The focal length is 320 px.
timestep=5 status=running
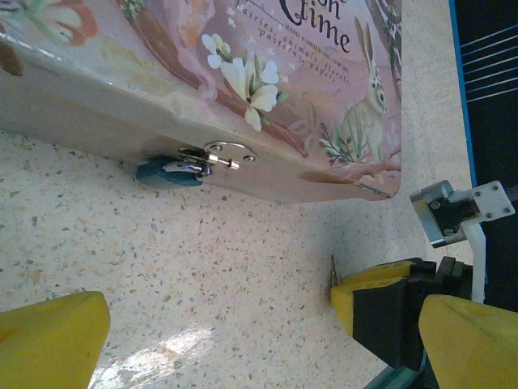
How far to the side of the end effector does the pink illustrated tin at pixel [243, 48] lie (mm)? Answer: 8 mm to the left, approximately.
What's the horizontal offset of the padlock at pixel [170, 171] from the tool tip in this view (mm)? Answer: Around 42 mm to the left.
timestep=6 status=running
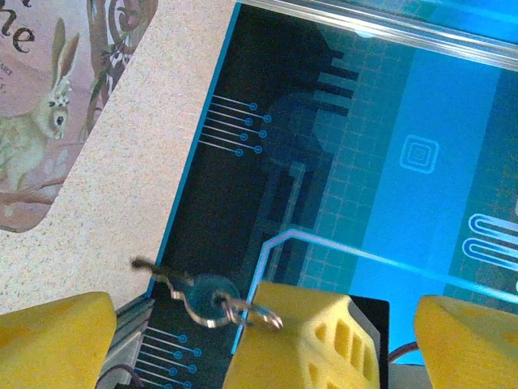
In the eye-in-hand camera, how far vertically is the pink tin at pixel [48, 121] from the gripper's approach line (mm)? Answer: A correction of 35 mm up.
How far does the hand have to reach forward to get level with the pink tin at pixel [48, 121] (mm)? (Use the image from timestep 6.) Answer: 82 mm or so.
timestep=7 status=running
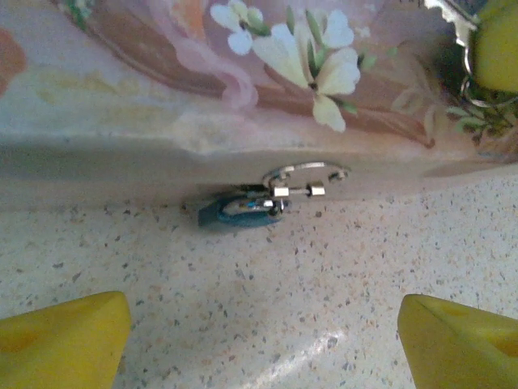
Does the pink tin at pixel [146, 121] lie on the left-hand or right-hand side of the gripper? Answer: It's left for the pink tin at pixel [146, 121].
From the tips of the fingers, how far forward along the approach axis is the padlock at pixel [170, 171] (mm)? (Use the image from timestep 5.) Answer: 62 mm or so.
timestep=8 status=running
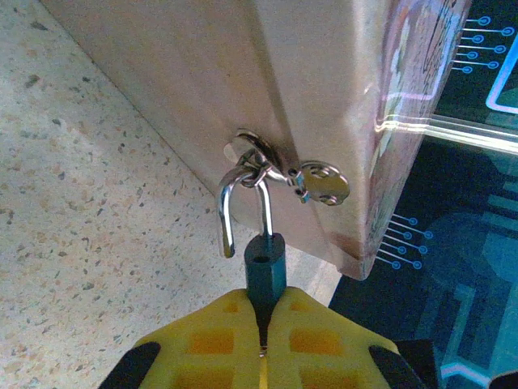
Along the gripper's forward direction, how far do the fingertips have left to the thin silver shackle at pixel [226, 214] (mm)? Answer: Approx. 7 mm.
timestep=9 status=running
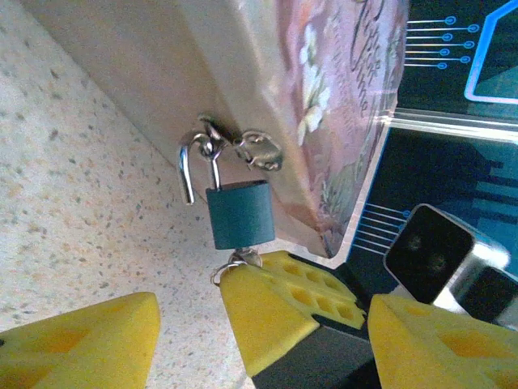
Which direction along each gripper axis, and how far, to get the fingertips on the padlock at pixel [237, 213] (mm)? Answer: Head 10 mm to the left, 12 mm up and 36 mm forward.
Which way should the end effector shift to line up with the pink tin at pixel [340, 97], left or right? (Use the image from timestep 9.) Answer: Should be right.
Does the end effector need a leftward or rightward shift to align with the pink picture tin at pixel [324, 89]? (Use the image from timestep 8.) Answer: Right, no doubt.
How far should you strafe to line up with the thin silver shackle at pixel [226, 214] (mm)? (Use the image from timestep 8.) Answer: Roughly 10 mm to the left.
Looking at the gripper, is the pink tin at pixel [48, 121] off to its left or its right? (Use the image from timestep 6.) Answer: It's left for the pink tin at pixel [48, 121].
